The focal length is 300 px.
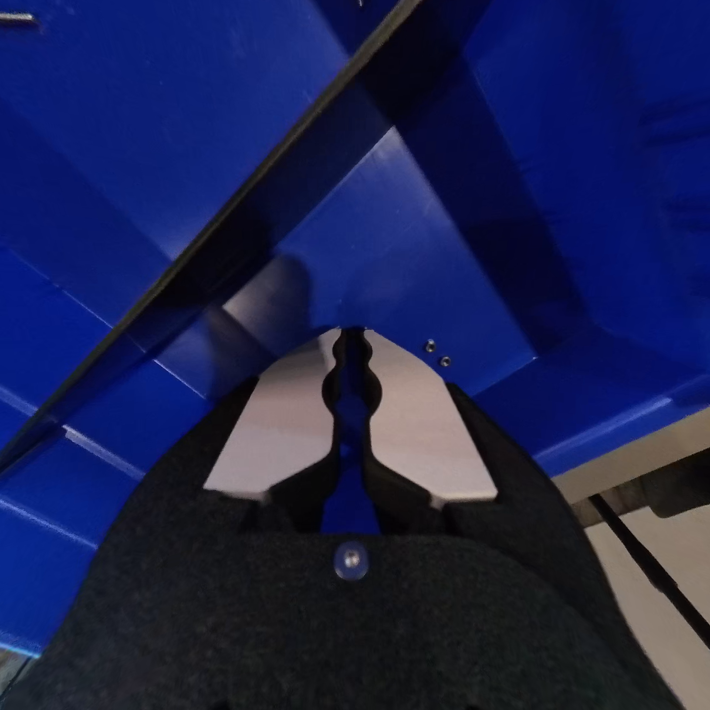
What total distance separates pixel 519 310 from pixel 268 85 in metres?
0.135

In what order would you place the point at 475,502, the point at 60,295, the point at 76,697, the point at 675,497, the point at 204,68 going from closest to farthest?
the point at 76,697 < the point at 475,502 < the point at 204,68 < the point at 60,295 < the point at 675,497

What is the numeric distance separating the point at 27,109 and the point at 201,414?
135 mm

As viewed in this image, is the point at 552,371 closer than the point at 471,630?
No

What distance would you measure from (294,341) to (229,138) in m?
0.085

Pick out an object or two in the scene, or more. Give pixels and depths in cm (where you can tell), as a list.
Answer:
- black divider (230,238)
- screw (15,17): 9.4 cm
- blue bin (384,238): 12.6 cm

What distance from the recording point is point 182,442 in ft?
0.239

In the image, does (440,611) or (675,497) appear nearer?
(440,611)

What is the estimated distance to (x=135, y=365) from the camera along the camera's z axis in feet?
0.466

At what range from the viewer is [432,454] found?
0.072 metres

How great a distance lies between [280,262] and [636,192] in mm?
120

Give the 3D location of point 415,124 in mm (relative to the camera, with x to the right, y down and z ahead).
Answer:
(22, -84, 108)

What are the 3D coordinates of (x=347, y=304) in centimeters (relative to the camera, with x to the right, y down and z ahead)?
(-0.4, -2.4, 14.0)

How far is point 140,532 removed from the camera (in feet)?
0.183

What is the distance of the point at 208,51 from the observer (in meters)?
0.099

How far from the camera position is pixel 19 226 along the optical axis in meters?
0.124

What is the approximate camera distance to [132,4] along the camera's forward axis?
0.309 feet

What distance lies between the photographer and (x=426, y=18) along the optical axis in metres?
0.070
